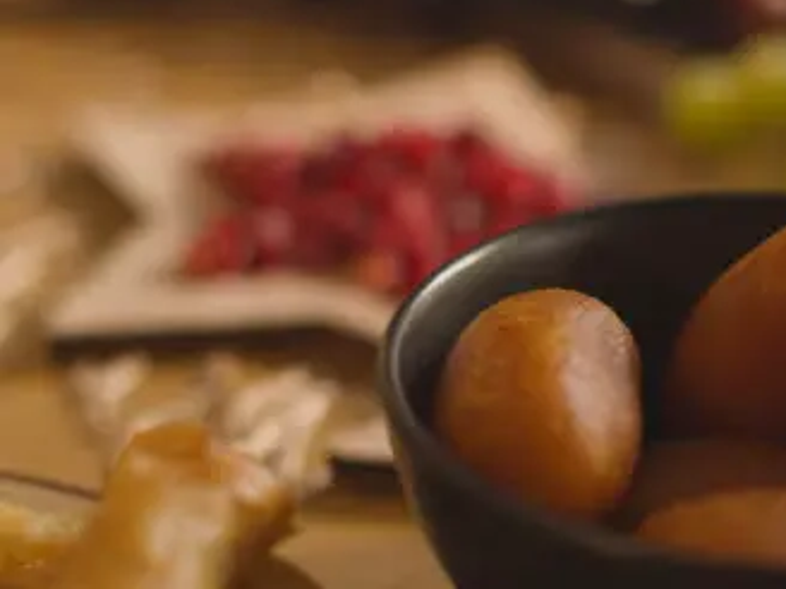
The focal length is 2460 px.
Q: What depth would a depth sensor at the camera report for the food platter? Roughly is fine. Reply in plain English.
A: That's 733 millimetres.
